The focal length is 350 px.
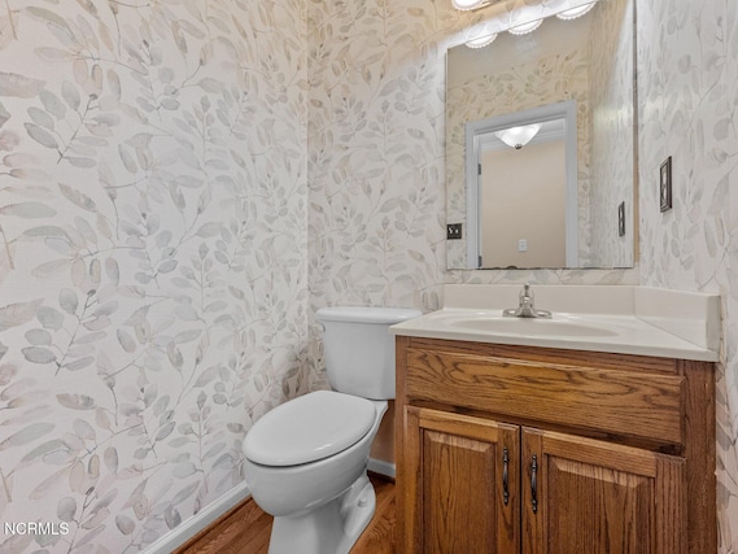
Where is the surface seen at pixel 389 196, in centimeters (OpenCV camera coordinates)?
(9, -37, 160)

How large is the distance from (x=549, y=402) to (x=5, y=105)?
1451 mm

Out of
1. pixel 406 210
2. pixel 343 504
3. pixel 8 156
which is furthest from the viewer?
pixel 406 210

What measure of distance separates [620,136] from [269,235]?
1403 mm

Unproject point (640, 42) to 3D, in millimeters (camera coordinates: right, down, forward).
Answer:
(893, -774, 1147)

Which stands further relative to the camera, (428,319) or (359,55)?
(359,55)

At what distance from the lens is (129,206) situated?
1035 mm

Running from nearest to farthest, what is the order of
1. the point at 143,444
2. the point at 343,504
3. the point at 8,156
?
the point at 8,156
the point at 143,444
the point at 343,504

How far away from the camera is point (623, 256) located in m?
1.22

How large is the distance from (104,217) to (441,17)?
1.52 m

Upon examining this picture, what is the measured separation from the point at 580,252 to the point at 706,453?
752 millimetres

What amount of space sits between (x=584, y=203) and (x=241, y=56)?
1466 millimetres

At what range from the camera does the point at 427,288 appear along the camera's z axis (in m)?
1.53

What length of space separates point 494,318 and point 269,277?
3.14 feet

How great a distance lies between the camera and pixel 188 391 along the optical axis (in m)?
1.21

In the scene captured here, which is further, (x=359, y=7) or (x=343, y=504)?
(x=359, y=7)

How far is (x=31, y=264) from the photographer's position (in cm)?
84

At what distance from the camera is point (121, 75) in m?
1.01

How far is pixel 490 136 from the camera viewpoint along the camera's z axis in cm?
142

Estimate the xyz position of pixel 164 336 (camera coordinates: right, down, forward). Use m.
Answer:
(-0.67, 0.20, 1.13)

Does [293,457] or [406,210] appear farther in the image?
[406,210]

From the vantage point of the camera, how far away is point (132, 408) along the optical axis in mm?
1043

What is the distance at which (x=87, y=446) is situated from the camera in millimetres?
941
